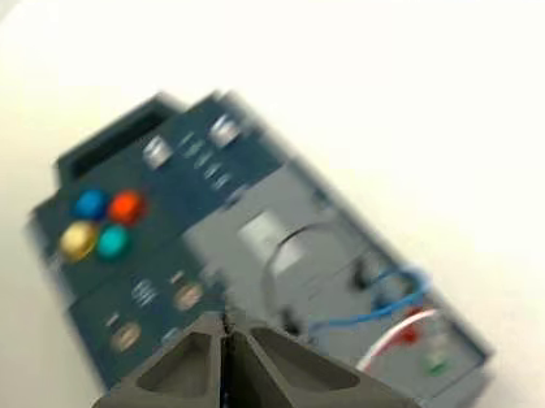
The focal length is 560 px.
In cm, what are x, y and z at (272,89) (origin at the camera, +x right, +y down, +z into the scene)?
(-0.3, -12.9, 63.2)

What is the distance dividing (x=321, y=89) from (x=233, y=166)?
20.2 centimetres

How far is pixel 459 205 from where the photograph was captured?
51.6 cm

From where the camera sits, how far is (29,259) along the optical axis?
54.3 cm

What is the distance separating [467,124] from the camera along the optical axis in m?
0.567

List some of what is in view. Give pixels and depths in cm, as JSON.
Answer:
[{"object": "box", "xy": [254, 246], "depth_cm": 41.7}]

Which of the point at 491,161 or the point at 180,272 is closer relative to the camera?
the point at 180,272

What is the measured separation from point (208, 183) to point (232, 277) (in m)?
0.092

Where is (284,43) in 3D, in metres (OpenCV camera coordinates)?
(0.011, -0.190, 0.673)

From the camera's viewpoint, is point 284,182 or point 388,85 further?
point 388,85

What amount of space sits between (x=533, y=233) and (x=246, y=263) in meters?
0.248

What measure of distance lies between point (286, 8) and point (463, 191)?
33.6cm

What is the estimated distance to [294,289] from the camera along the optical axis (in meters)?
0.394

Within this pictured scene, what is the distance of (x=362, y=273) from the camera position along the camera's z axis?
1.303 ft

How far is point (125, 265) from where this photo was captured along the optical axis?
1.380ft

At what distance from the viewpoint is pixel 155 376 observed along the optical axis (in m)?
0.091

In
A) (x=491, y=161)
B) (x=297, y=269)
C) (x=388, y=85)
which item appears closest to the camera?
(x=297, y=269)

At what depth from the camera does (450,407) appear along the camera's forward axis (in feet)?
1.143
